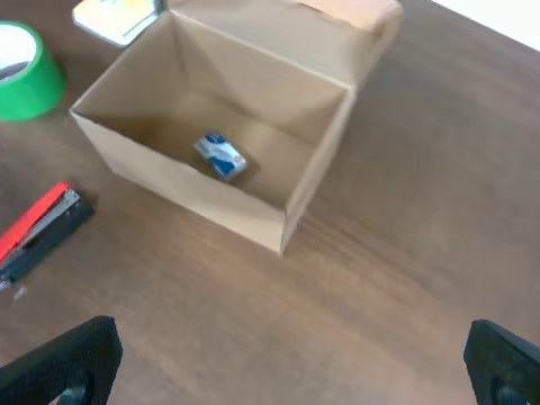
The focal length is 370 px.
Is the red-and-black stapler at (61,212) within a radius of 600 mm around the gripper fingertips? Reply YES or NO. YES
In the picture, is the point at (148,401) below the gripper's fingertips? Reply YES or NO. YES
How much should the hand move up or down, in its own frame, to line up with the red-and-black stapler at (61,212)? 77 mm down
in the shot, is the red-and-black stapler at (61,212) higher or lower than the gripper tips higher
